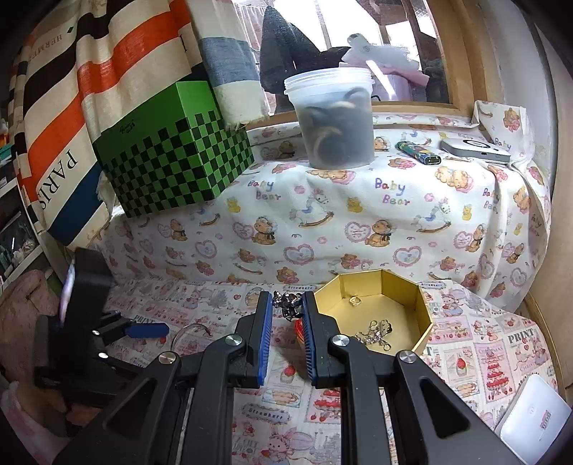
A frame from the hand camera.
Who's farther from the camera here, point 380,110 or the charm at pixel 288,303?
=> point 380,110
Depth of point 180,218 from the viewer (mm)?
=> 272 millimeters
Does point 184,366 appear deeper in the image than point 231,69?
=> no
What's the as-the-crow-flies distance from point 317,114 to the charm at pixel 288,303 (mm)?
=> 173 millimeters
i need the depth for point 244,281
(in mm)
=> 320 millimeters
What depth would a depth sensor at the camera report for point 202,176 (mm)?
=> 205 millimeters
